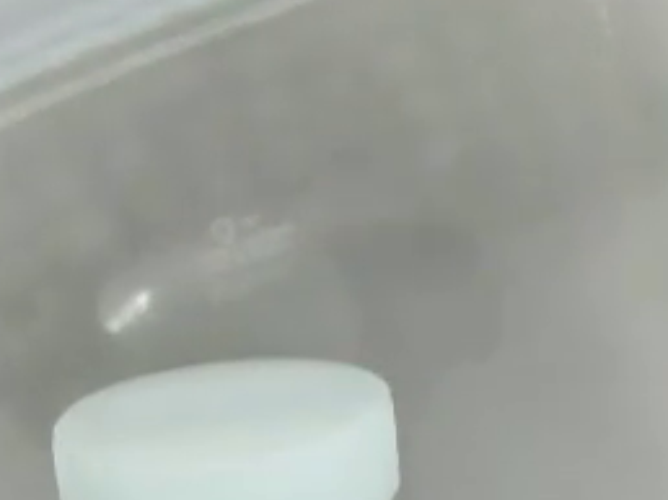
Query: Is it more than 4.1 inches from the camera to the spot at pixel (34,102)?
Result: Yes
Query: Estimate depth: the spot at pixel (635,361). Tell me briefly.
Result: Close to 6.9 inches.
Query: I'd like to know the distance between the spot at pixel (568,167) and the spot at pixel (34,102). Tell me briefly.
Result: Roughly 3.6 inches.
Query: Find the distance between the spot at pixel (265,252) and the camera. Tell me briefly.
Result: Roughly 6.4 inches.
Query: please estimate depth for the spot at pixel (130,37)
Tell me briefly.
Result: Close to 5.8 inches.
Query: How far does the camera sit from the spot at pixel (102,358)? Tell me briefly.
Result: About 6.4 inches from the camera.
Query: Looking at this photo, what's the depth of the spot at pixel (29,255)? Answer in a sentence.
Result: I'd say 6.2 inches.
